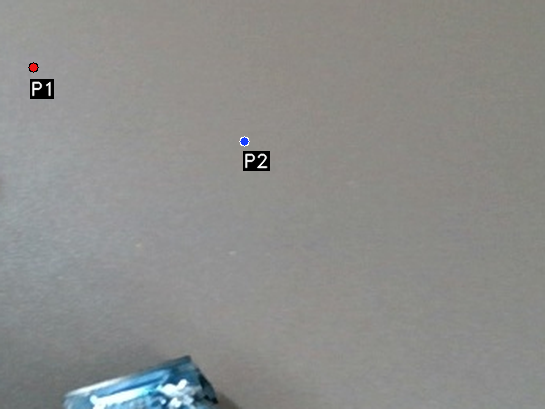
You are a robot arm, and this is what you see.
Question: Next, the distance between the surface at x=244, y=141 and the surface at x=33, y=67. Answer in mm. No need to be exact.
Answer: 82 mm

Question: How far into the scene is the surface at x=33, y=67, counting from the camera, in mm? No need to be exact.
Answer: 210 mm

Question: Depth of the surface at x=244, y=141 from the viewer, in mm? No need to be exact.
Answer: 194 mm

